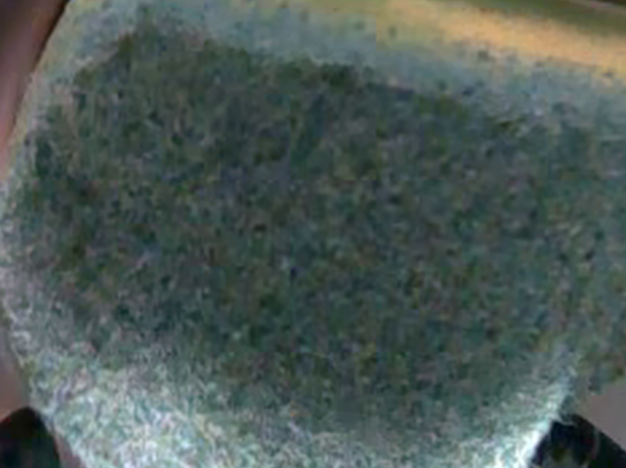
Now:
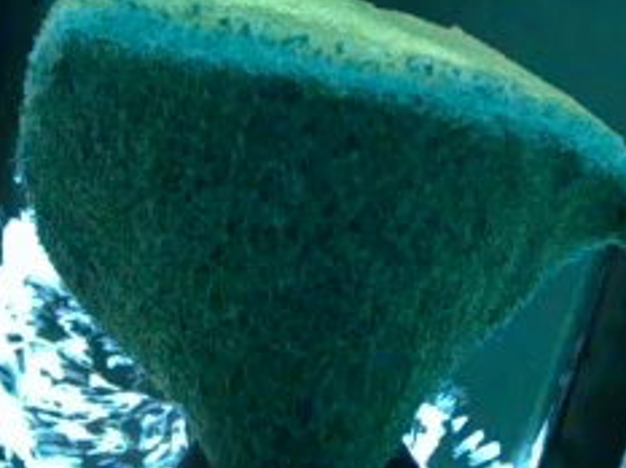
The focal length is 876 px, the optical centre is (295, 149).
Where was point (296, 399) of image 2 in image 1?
moved
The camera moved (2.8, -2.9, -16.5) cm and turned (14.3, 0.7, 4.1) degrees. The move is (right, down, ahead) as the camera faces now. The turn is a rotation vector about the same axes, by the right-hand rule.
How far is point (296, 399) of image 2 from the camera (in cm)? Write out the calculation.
Match in image 1: it moved, so can't triangulate
Estimated depth: about 6.8 cm
